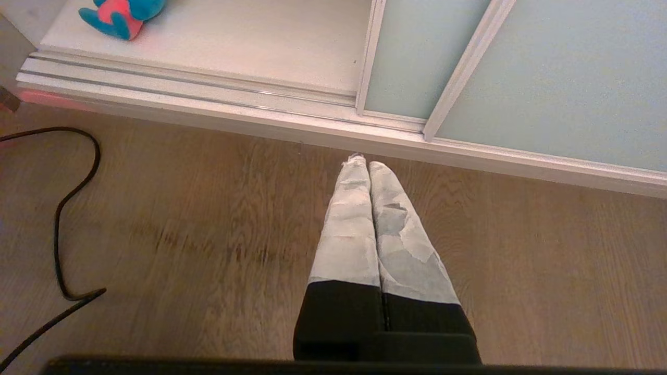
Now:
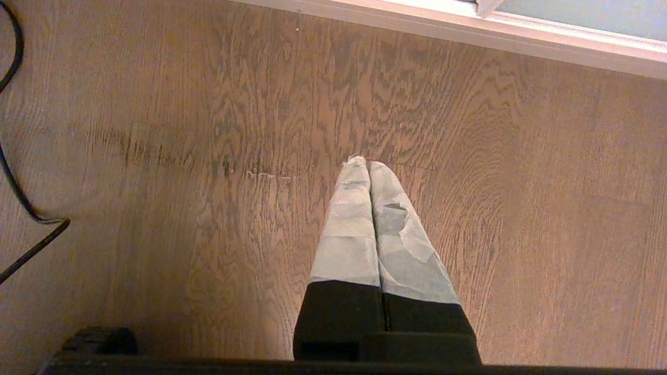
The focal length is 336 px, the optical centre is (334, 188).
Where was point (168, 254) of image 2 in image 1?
[177, 332]
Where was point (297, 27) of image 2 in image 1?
[299, 152]
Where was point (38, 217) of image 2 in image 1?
[69, 296]
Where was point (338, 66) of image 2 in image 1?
[329, 178]
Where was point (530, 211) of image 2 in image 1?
[494, 287]
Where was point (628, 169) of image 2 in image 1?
[565, 250]
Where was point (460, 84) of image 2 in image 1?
[421, 189]
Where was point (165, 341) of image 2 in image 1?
out of view
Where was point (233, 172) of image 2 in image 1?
[244, 257]
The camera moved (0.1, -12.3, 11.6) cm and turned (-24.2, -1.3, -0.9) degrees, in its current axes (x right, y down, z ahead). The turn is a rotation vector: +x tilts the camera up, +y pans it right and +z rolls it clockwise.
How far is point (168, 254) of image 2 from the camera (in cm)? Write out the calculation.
Match in image 1: (177, 332)
Lens distortion: small
Corrected for the turn = (177, 332) rotated by (24.2, 1.3, 0.9) degrees = (197, 179)
Shift in y = 179 - 254 = -75 px
Pixels from centre = 179 - 188 = -9 px
Depth = (focal length × move down - pixels from centre × move ahead) / shift = (336 × (-12.3) - (-9) × 11.6) / (-75) = (-4132.8 - (-104.4)) / (-75) = -4028.4 / (-75) = 53.7 cm
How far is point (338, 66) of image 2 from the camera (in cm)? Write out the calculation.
Match in image 1: (329, 178)
Lens distortion: small
Corrected for the turn = (329, 178) rotated by (24.2, 1.3, 0.9) degrees = (338, 25)
Shift in y = 25 - 66 = -41 px
Pixels from centre = 25 - 188 = -163 px
Depth = (focal length × move down - pixels from centre × move ahead) / shift = (336 × (-12.3) - (-163) × 11.6) / (-41) = (-4132.8 - (-1890.8)) / (-41) = -2242 / (-41) = 54.7 cm
